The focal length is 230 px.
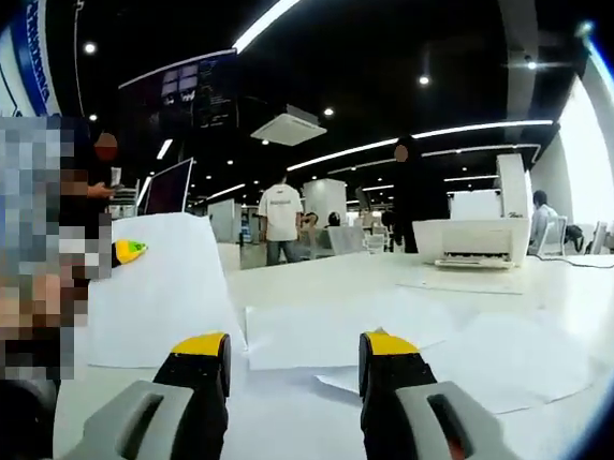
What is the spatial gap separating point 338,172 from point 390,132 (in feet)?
5.721

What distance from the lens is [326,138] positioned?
14.173 feet

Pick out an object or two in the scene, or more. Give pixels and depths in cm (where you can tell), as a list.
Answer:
- printer [470,241]: 58.8 cm
- white shirt [279,225]
- desk [583,296]

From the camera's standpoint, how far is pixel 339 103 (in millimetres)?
3077

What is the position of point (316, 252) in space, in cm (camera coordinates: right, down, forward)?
(14.2, 34.9, 349.5)

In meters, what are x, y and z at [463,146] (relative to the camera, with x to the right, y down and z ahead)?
(3.574, -1.898, 3.984)

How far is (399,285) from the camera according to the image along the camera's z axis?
1.465 ft

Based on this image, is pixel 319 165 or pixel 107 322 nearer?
pixel 107 322

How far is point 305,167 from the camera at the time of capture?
17.059 feet

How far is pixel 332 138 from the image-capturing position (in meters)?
4.329

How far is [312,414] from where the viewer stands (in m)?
0.115

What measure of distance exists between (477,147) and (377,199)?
9.766ft

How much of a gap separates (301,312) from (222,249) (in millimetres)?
1881

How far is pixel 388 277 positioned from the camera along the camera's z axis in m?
0.536

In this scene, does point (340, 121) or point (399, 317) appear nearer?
point (399, 317)

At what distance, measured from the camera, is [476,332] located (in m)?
0.190

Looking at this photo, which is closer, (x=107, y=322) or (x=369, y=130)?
(x=107, y=322)

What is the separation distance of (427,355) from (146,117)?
1.088 m
